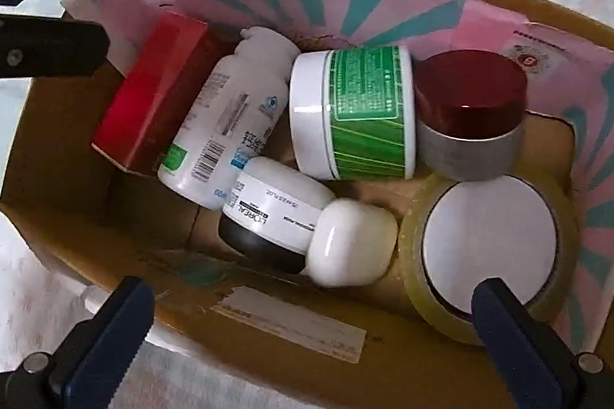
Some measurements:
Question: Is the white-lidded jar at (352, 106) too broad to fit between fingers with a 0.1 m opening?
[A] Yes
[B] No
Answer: [B]

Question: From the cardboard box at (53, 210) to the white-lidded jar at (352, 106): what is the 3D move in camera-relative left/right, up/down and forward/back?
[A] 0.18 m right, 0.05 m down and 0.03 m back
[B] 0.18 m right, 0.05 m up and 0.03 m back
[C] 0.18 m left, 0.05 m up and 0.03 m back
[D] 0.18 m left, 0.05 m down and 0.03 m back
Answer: [B]

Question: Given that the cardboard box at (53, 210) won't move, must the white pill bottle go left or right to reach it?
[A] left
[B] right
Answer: [A]

